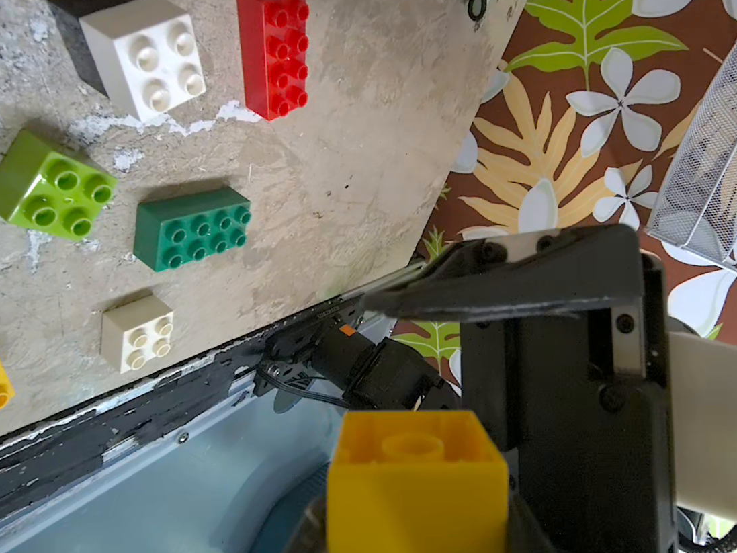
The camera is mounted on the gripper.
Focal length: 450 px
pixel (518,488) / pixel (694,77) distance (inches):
25.8
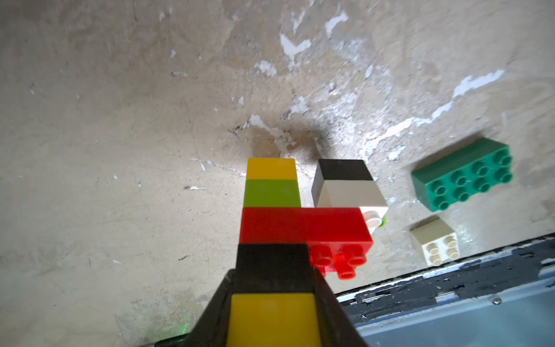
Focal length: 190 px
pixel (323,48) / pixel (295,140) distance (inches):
2.5
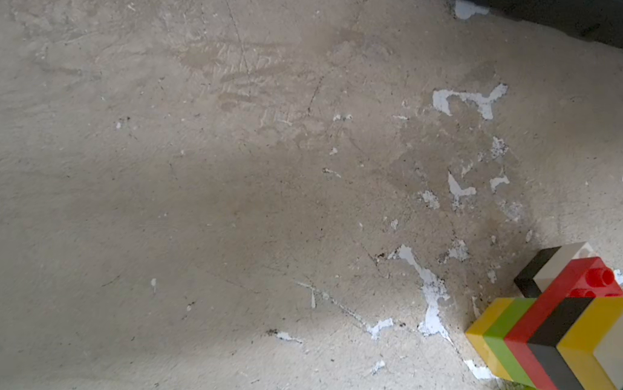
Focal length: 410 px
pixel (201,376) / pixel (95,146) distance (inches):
4.6
